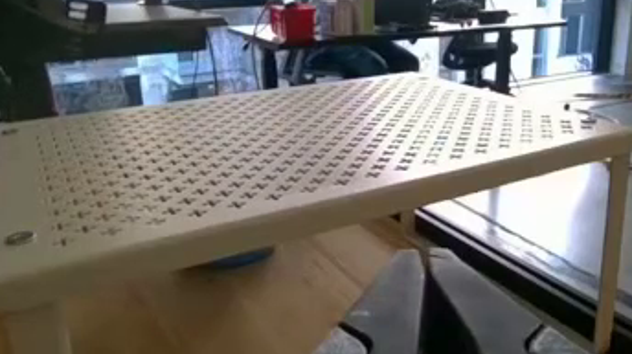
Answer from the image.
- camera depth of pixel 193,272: 508 mm.
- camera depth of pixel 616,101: 4101 mm.
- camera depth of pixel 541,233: 2300 mm.
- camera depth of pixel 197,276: 501 mm.
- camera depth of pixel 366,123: 349 mm.
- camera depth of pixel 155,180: 272 mm.
